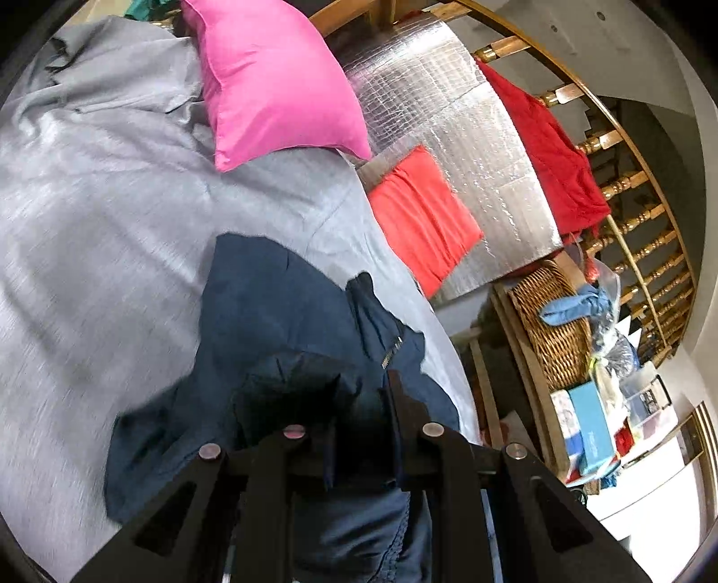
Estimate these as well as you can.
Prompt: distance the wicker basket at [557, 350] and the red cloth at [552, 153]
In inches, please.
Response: Straight line: 28.2 inches.

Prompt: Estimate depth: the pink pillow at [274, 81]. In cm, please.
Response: 21.6 centimeters from the camera.

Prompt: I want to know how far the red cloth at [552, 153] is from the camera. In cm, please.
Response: Looks like 71.0 centimeters.

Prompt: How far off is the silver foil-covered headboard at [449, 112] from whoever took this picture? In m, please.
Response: Close to 0.685 meters.

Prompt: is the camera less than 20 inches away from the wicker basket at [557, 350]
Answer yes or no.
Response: no

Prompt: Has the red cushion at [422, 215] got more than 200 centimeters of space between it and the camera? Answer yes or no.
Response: no

